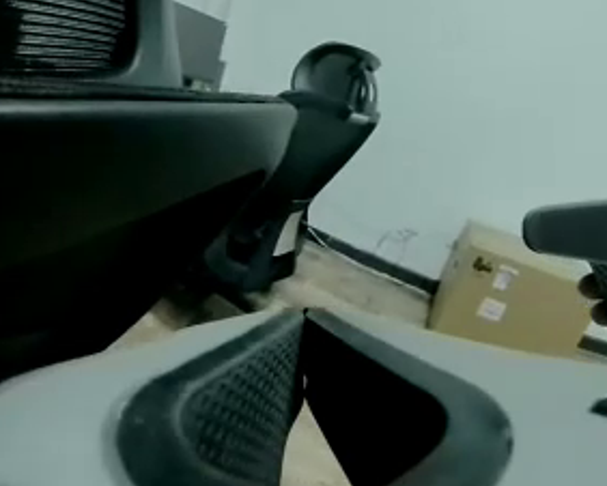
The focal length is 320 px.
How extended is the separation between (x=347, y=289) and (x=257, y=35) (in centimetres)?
177.0

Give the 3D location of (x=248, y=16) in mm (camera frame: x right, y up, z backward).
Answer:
(-388, 1541, -1843)

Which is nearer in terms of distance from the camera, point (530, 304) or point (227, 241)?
point (227, 241)

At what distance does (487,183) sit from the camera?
66.15 inches

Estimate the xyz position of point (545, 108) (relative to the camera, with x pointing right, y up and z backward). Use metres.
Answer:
(1.325, 0.648, -1.410)

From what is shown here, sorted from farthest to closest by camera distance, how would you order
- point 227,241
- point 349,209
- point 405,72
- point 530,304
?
point 349,209 → point 405,72 → point 530,304 → point 227,241

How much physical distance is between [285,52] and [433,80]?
38.24 inches

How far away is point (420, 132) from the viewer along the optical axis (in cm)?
172.4

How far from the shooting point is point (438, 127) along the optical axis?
1.679 m

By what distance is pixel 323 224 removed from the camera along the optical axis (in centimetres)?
217.5

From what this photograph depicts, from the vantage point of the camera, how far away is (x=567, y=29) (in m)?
1.199

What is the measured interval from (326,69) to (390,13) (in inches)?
50.01

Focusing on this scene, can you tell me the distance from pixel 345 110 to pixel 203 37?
119.4cm

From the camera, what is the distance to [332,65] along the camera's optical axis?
2.414ft

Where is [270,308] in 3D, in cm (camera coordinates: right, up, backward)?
(-15.9, -32.0, -160.8)

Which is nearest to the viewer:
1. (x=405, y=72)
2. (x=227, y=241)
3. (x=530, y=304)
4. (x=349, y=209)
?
(x=227, y=241)

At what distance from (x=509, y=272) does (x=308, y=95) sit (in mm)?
1216

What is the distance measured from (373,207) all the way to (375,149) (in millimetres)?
365

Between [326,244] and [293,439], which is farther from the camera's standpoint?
[326,244]

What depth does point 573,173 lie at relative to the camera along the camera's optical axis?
146.5 cm

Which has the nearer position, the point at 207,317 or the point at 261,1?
the point at 207,317

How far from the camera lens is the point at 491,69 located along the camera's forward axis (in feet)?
4.755

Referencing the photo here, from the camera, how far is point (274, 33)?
6.000ft
